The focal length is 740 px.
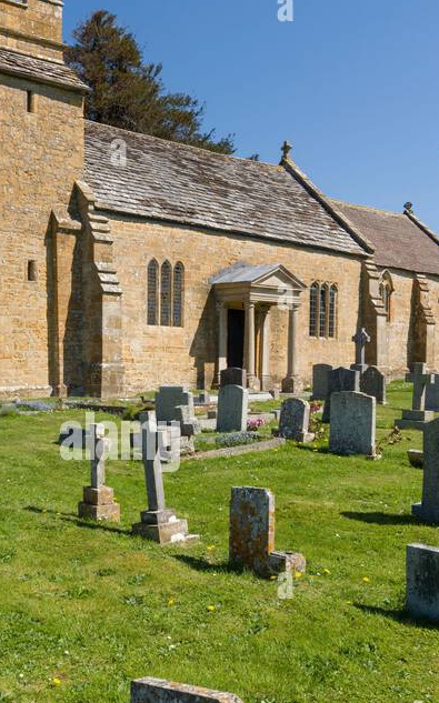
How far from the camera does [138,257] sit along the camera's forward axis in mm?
27564

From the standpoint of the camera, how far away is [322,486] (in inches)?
483

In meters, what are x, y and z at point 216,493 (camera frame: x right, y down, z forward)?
(-0.05, 2.25, 11.64)

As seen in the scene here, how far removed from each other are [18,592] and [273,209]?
101ft

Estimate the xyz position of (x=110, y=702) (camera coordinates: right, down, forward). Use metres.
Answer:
(-0.71, 2.33, 4.57)

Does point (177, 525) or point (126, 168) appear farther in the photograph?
point (126, 168)

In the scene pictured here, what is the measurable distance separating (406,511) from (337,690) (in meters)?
5.81

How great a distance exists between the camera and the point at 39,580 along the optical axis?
23.0ft

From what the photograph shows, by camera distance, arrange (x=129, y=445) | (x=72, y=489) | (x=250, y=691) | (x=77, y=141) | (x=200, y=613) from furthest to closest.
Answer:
(x=77, y=141) > (x=129, y=445) > (x=72, y=489) > (x=200, y=613) > (x=250, y=691)

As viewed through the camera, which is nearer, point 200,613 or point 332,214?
point 200,613

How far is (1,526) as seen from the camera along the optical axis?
866cm

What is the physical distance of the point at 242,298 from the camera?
29645mm

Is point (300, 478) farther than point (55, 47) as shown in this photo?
No

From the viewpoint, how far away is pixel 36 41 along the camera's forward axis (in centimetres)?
2858

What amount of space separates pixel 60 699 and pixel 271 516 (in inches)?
136

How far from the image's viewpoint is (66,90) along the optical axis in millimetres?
26976

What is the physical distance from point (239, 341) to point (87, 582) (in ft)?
79.4

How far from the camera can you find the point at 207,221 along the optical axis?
3024 centimetres

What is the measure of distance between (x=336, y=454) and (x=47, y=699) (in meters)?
11.1

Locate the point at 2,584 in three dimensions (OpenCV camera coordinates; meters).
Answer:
(-2.09, 2.24, 6.73)

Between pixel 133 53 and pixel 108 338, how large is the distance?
92.5 ft

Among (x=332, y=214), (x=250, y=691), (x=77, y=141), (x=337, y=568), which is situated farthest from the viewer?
(x=332, y=214)

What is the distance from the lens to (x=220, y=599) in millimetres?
6885
